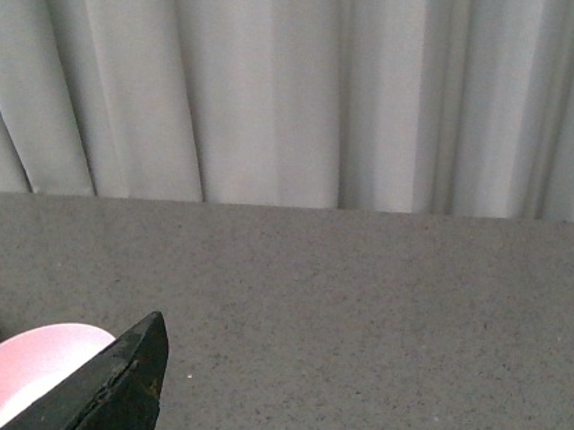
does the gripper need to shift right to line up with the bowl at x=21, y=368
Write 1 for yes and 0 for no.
0

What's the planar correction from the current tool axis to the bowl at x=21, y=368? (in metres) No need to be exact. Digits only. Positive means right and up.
[-0.26, -0.26]

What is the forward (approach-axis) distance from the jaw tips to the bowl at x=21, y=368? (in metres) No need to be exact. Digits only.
0.23

